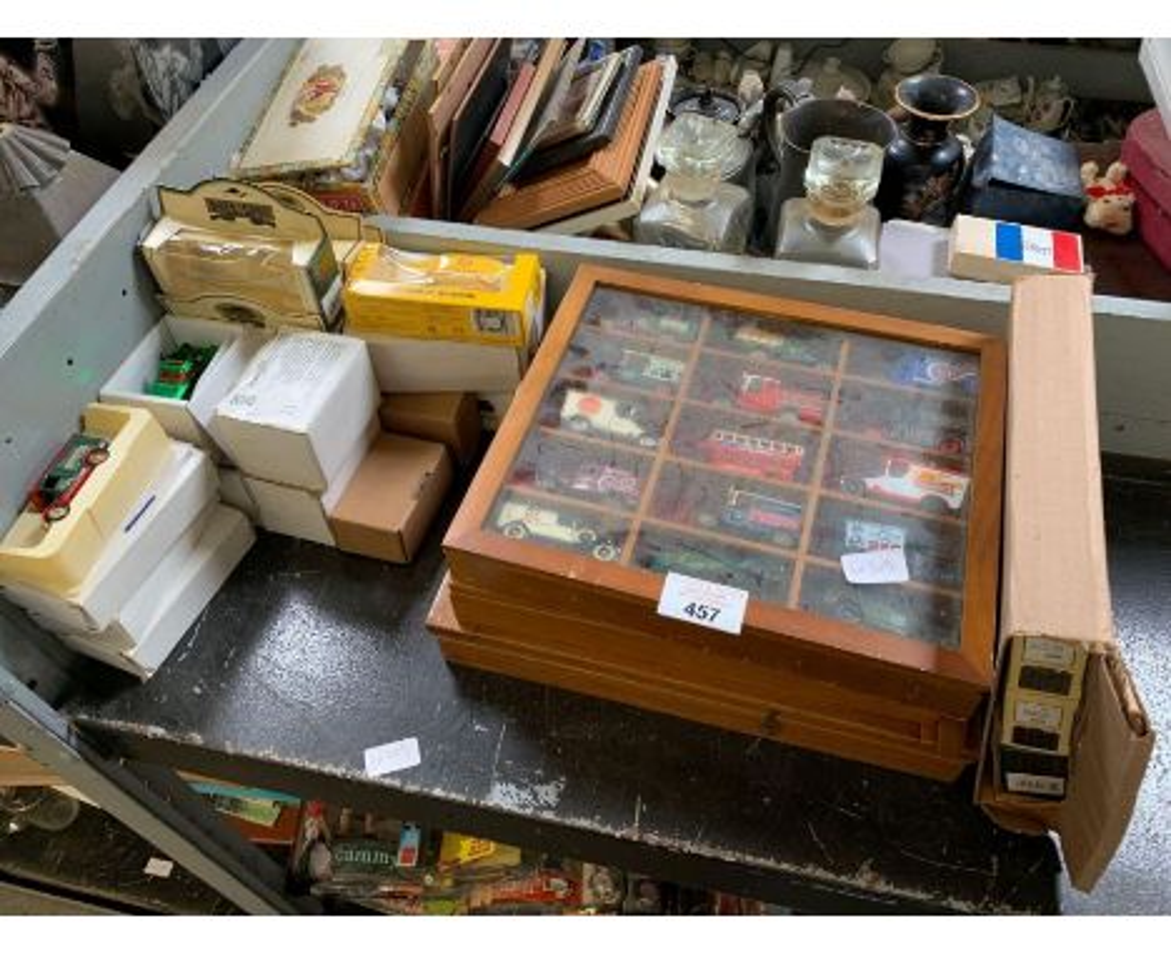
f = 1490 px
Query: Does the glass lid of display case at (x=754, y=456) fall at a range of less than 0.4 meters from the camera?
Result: no
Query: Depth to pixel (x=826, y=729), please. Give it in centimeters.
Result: 88.6 centimeters
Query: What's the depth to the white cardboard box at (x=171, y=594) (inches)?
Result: 38.0 inches
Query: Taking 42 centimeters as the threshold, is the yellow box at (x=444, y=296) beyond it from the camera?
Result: yes
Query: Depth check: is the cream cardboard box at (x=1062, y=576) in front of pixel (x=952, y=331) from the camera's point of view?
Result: yes
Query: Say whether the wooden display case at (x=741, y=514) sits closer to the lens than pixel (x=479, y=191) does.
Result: yes
